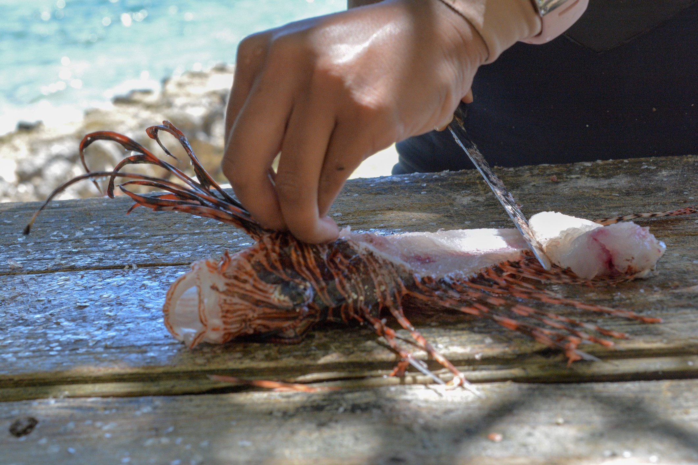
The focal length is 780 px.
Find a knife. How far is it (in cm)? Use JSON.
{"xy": [495, 183], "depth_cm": 32.1}
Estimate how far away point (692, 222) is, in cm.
31.3
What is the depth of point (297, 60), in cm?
23.8
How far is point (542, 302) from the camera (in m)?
0.264
